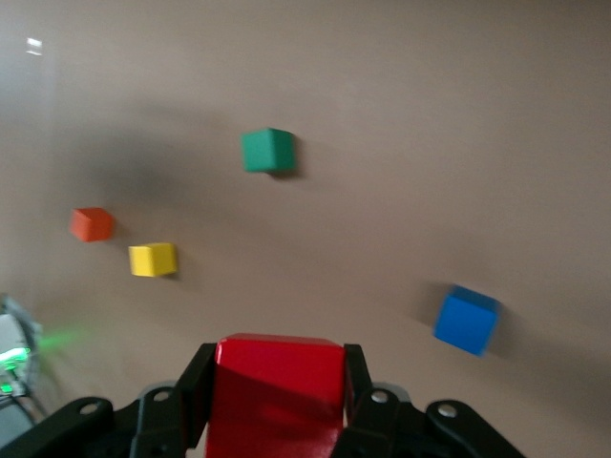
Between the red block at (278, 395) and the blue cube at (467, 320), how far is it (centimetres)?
28.1
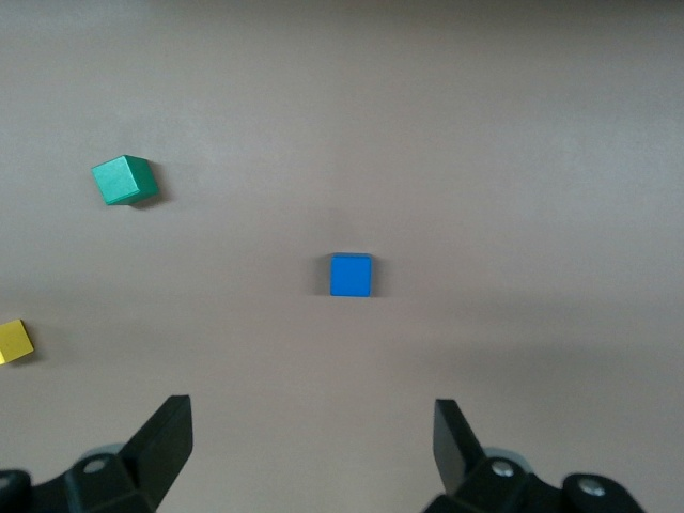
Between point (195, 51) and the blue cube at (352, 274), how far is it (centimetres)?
35.1
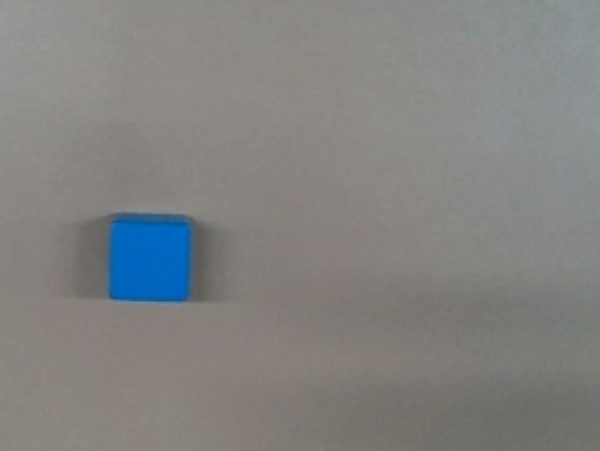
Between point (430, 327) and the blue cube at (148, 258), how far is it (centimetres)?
20.8
